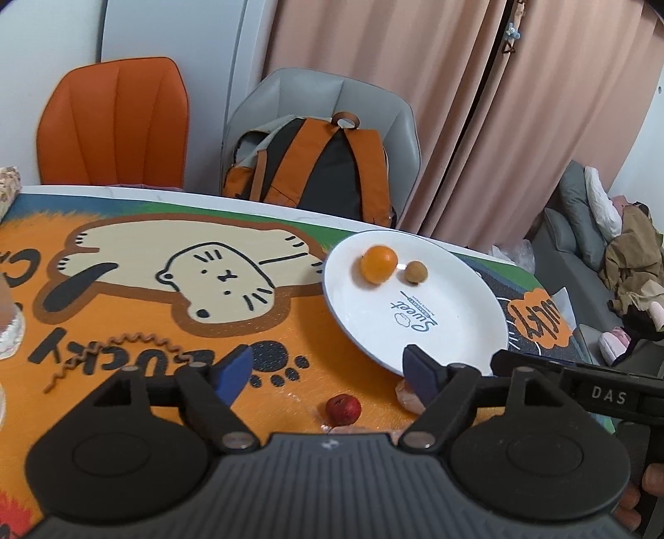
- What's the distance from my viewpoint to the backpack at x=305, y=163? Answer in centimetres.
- about 61.1 centimetres
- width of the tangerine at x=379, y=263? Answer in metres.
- about 0.035 metres
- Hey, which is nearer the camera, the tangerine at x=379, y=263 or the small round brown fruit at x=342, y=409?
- the small round brown fruit
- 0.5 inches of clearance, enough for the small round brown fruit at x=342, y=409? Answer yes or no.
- no
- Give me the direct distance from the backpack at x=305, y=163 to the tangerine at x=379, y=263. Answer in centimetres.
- about 38.1 centimetres
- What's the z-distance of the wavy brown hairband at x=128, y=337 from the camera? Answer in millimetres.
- about 218 millimetres
